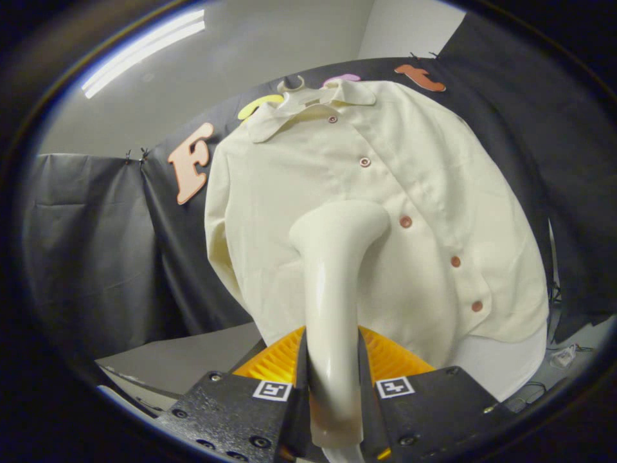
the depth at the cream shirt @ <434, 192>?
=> 222 millimeters from the camera.
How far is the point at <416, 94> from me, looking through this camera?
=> 273 millimeters, roughly.
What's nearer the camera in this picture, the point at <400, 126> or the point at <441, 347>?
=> The closer one is the point at <441, 347>.
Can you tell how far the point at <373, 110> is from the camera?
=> I'd say 270 millimeters.
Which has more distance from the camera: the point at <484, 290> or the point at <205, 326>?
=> The point at <205, 326>.
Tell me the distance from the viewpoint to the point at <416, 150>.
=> Around 241 millimeters.
